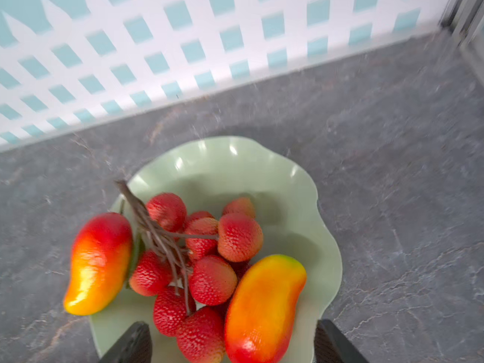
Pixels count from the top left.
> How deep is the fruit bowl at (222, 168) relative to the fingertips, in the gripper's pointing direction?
Approximately 196 millimetres.
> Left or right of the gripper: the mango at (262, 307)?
Right.
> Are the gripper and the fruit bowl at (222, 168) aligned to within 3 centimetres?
Yep.
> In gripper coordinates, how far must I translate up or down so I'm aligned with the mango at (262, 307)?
Down by 54 millimetres.
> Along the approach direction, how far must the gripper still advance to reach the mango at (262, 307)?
Approximately 60 millimetres.
